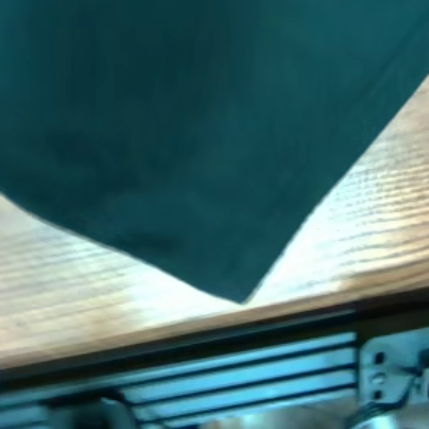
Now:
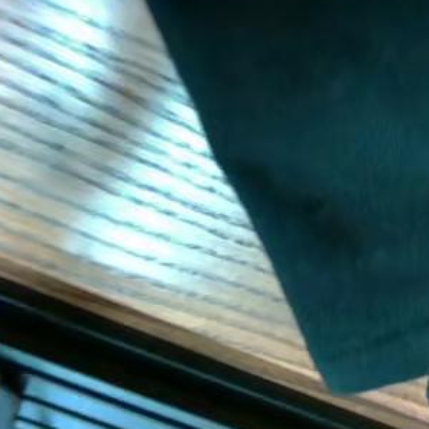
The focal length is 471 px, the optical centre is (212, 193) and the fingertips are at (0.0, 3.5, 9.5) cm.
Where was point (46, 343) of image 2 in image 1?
[122, 367]
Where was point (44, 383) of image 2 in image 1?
[132, 389]
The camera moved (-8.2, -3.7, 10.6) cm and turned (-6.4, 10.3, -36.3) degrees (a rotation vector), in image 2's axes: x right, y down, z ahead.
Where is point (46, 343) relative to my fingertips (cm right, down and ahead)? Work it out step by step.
Same point in image 1: (122, 367)
Lens distortion: small
With the camera's turn undone = (122, 367) rotated by (6.4, -10.3, 36.3) degrees = (-36, 206)
Parallax in y = 206 - 343 = -137 px
Pixels from centre = 206 - 193 = 13 px
Depth = (focal length · move down - pixels from centre · move ahead) / parallax = (471 · (-3.7) - 13 · 10.6) / (-137) = (-1742.7 - 137.8) / (-137) = -1880.5 / (-137) = 13.7 cm
Right of the camera = (x - centre x) · depth / focal length = (46 - 212) · 13.7 / 471 = -4.8 cm
Down from the camera = (y - centre y) · depth / focal length = (343 - 193) · 13.7 / 471 = 4.4 cm
From the fingertips = (right, down, depth) - fingertips = (-4.8, 4.4, 13.7) - (0.0, 3.5, 9.5) = (-4.8, 0.9, 4.2) cm
Between the fingers? no
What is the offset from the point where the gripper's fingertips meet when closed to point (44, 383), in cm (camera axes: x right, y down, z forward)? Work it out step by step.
Same point in image 1: (132, 389)
Lens distortion: small
With the camera's turn undone = (132, 389) rotated by (6.4, -10.3, 36.3) degrees = (-40, 230)
Parallax in y = 230 - 383 = -153 px
Pixels from centre = 230 - 193 = 37 px
Depth = (focal length · move down - pixels from centre · move ahead) / parallax = (471 · (-3.7) - 37 · 10.6) / (-153) = (-1742.7 - 392.2) / (-153) = -2134.9 / (-153) = 14.0 cm
Right of the camera = (x - centre x) · depth / focal length = (44 - 212) · 14.0 / 471 = -5.0 cm
Down from the camera = (y - centre y) · depth / focal length = (383 - 193) · 14.0 / 471 = 5.6 cm
From the fingertips = (right, down, depth) - fingertips = (-5.0, 5.6, 14.0) - (0.0, 3.5, 9.5) = (-5.0, 2.1, 4.5) cm
Between the fingers? no
